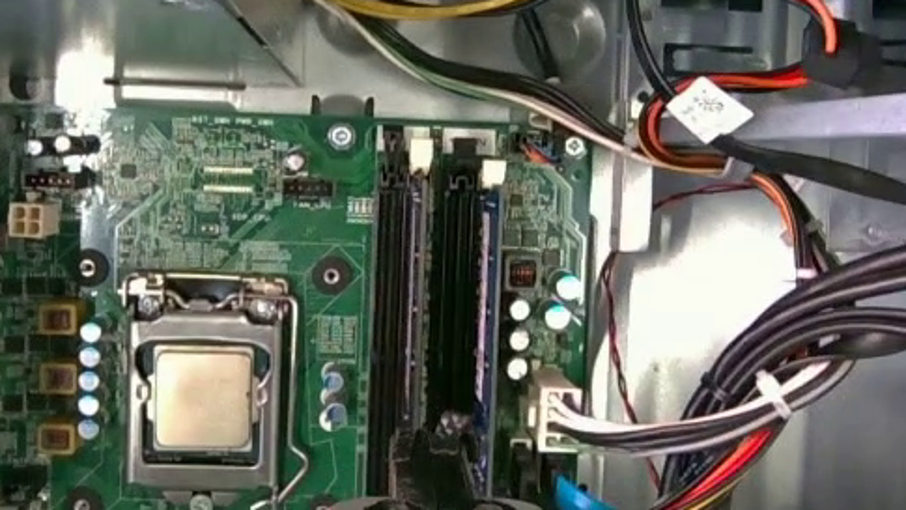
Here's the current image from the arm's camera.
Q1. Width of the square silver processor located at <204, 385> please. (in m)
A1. 0.030

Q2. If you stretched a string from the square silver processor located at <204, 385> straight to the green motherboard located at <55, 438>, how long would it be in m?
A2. 0.048

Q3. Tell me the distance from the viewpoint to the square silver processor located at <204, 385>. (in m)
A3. 0.225

